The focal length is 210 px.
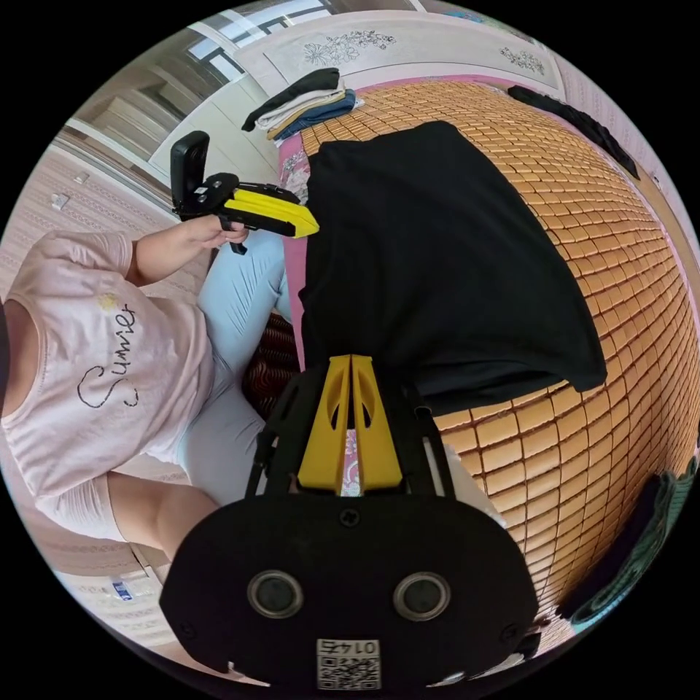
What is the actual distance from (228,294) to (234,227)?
32.4cm

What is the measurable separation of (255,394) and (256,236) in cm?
43.7

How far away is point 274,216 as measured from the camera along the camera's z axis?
6.80 inches

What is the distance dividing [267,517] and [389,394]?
68mm

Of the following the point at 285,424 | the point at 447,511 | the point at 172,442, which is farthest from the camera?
the point at 172,442

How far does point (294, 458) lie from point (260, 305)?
521 millimetres

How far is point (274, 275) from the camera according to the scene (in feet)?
1.581

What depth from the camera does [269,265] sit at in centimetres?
45.3

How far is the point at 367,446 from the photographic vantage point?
6.9 centimetres

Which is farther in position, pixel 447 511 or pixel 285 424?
pixel 285 424

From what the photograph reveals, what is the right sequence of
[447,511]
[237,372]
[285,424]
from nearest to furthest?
[447,511] < [285,424] < [237,372]

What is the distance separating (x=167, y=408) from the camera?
0.322 metres

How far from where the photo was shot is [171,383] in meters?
0.334

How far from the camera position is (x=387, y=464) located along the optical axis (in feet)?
0.206

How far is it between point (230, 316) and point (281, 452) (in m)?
0.517

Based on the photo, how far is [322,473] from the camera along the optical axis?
0.060 m

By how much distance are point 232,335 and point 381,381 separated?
0.525 m

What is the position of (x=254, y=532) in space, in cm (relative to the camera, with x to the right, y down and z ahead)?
(-2.4, 4.6, 3.9)

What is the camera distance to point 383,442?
70 millimetres

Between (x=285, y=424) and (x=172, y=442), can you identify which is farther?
(x=172, y=442)

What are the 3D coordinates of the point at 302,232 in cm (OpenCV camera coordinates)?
(-4.8, -13.5, 20.0)

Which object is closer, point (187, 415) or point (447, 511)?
point (447, 511)

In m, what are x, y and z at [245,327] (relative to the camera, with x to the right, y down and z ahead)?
(-0.275, -0.077, 0.516)
